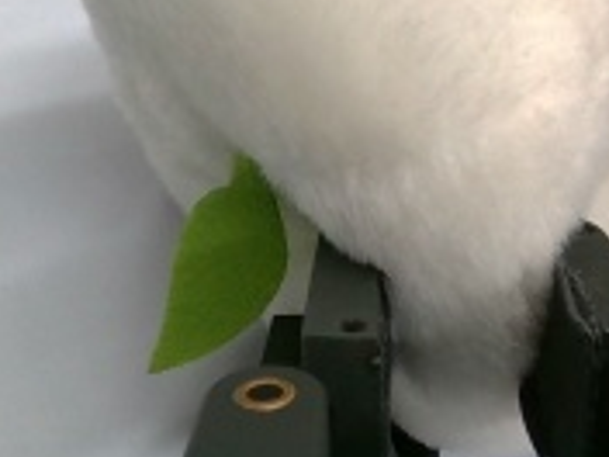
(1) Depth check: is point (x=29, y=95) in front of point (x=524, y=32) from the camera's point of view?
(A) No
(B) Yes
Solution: (A) No
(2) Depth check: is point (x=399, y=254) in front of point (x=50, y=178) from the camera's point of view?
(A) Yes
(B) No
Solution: (A) Yes
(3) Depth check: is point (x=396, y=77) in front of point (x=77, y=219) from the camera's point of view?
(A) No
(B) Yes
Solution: (B) Yes
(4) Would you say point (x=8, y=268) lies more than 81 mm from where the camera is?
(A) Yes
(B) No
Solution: (A) Yes
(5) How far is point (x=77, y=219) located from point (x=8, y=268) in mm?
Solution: 16 mm
